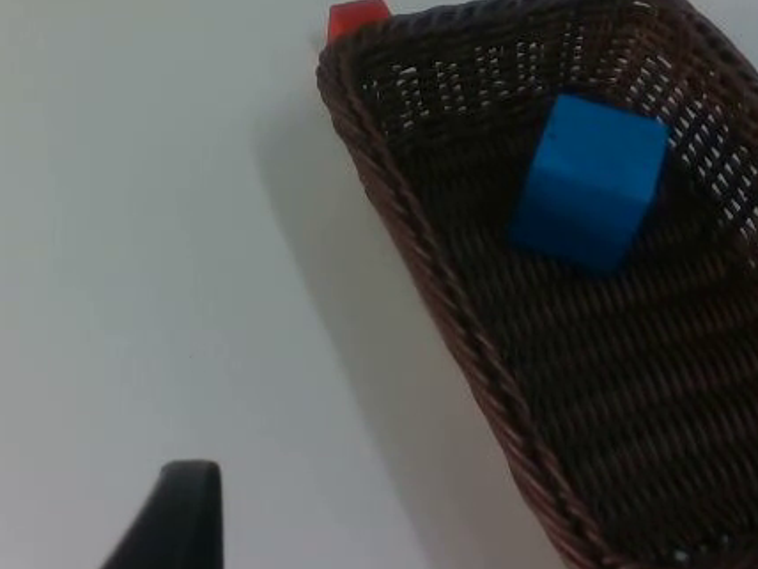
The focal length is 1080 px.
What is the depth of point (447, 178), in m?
0.530
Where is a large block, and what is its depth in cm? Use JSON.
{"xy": [587, 183], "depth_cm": 45.4}
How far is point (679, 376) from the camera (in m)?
0.457
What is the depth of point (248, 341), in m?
0.475
